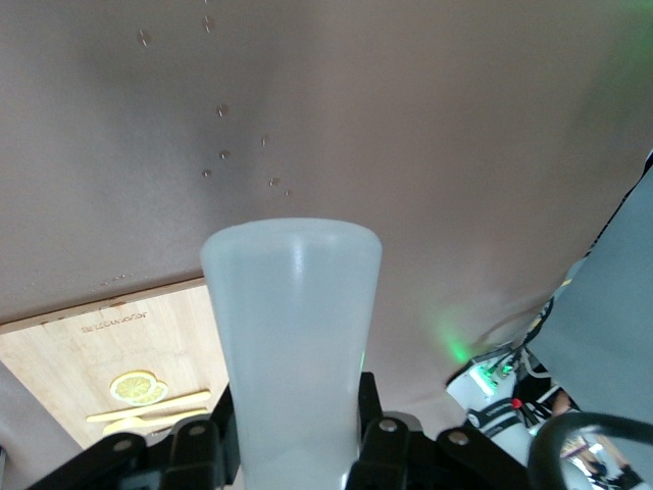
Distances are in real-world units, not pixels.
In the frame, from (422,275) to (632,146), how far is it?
437 millimetres

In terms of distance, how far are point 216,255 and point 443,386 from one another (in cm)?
119.6

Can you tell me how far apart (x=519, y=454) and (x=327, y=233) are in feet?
3.669

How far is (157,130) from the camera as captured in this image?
1.150ft

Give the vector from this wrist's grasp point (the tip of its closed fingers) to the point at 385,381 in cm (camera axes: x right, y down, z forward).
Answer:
(14.9, 27.2, 80.6)

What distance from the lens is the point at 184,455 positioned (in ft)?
0.334

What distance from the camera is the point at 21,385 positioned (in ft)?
1.537

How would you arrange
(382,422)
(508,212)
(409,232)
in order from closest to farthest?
(382,422)
(409,232)
(508,212)

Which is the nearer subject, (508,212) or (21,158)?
(21,158)

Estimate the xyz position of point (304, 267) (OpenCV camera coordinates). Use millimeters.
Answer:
(-8, 7, 132)

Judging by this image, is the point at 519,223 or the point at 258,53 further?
the point at 519,223

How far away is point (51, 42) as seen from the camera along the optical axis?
28.0 centimetres

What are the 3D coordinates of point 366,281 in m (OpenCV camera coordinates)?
(0.014, 0.012, 0.141)

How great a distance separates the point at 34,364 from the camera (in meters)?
0.452

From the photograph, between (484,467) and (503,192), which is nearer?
(484,467)

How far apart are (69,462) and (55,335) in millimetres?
415

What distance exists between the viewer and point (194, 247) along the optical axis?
1.493 ft

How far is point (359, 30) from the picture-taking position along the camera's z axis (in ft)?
1.193

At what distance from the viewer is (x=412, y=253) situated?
25.30 inches

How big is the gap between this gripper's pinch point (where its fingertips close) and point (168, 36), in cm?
28.9

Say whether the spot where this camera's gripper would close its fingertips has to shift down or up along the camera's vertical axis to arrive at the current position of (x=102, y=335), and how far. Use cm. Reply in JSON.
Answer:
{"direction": "down", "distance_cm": 4.6}

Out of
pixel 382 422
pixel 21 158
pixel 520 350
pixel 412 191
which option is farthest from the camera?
pixel 520 350

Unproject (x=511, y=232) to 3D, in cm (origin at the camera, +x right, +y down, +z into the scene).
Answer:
(33.7, -2.7, 72.6)

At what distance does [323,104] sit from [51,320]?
0.372 meters

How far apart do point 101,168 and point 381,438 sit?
350mm

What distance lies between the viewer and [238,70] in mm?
344

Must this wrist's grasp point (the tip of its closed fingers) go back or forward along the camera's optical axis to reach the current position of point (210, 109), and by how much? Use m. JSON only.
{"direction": "forward", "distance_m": 0.193}
